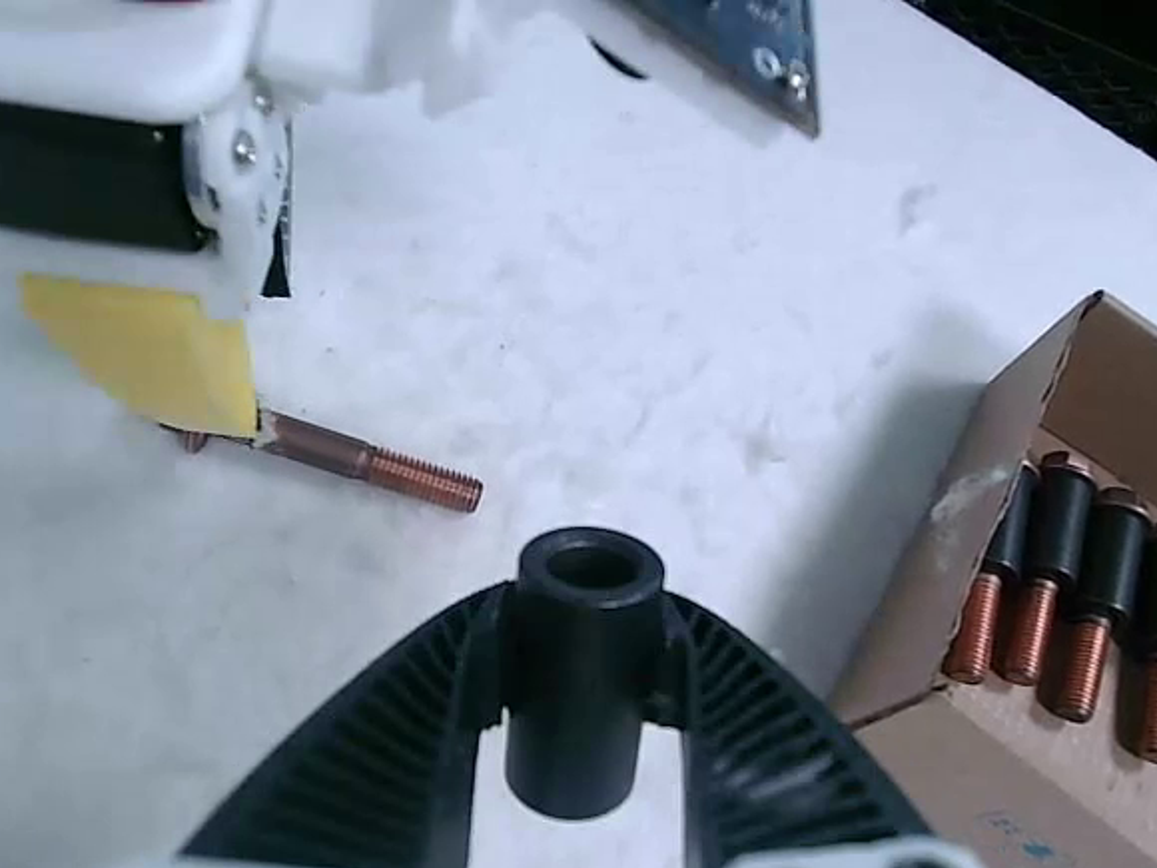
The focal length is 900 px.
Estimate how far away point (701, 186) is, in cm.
30.4
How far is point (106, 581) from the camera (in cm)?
19.6
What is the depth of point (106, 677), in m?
0.19
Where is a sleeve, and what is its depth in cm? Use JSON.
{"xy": [579, 689], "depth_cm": 12.0}
